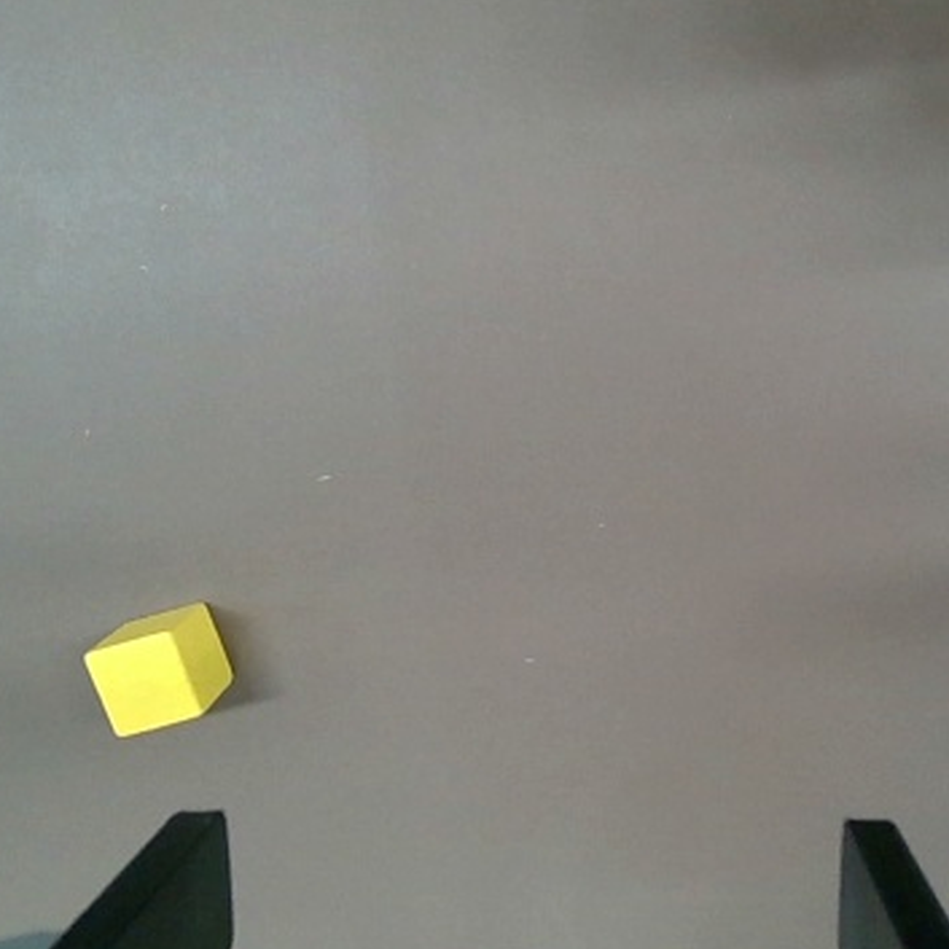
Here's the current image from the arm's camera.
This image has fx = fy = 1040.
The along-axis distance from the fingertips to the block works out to 35.9 centimeters.
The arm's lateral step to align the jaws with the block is 21.9 centimeters to the left.
